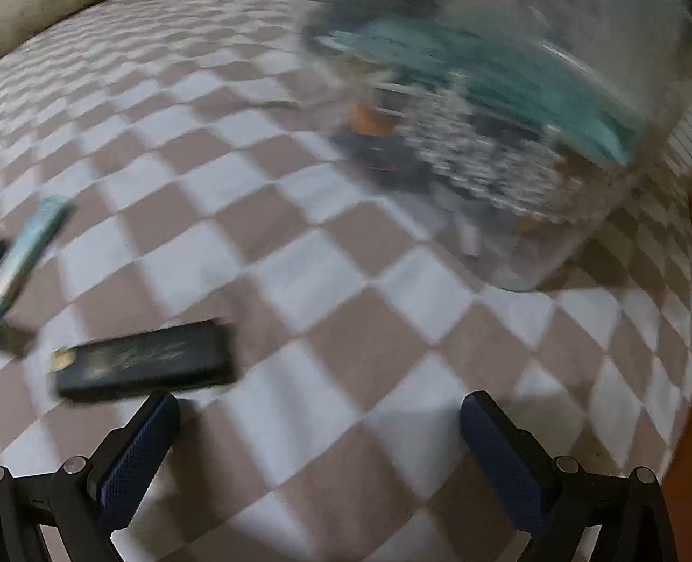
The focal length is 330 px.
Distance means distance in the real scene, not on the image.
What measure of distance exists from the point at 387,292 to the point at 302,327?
0.04 metres

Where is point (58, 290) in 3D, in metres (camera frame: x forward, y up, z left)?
(0.118, -0.002, 0.140)

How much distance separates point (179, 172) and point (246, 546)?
18.5 centimetres

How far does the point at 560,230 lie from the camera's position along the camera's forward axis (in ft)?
0.43

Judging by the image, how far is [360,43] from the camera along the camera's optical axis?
140mm

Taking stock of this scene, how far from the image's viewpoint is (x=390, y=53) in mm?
130

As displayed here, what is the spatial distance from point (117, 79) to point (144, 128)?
0.402ft

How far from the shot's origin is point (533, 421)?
0.378 feet

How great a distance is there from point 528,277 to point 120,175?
0.23 metres

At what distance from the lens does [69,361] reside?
0.10m

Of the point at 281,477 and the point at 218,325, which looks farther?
the point at 218,325

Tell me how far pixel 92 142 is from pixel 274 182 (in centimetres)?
15.0

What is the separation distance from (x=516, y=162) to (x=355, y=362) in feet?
0.34

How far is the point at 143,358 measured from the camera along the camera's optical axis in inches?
4.11

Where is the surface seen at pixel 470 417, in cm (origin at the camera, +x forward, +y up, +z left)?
(10.1, -4.6, -4.3)

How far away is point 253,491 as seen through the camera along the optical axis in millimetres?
93

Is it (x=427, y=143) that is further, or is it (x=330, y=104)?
(x=330, y=104)

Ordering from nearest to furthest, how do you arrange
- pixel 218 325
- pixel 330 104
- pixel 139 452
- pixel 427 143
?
1. pixel 139 452
2. pixel 218 325
3. pixel 427 143
4. pixel 330 104

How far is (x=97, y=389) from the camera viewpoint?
0.315 ft

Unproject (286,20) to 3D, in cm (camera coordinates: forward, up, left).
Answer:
(31.3, 32.5, 6.6)

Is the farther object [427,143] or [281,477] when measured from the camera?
[427,143]

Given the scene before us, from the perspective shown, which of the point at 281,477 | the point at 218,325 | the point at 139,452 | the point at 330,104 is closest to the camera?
the point at 139,452

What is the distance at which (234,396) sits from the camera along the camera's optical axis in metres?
0.11
